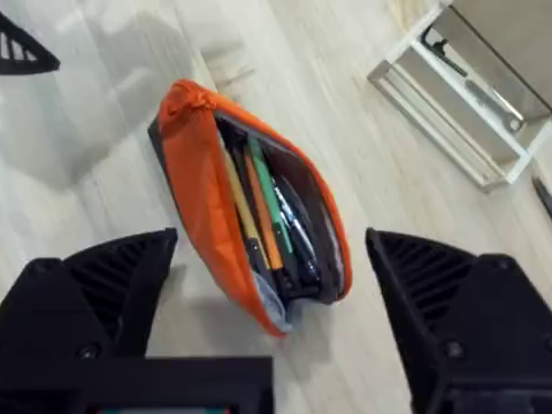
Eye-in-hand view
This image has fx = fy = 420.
Prompt: How far is the spot at <309, 305> from where the picture was taken? No need to be exact.
Response: around 405 millimeters

Prompt: Between the spot at <28, 320> and the green pen at pixel <267, 190>, which is nearer the lens?
Response: the spot at <28, 320>

Prompt: How far away does the spot at <430, 255> sit from the point where this was shot? No need to be exact.
Response: around 155 millimeters

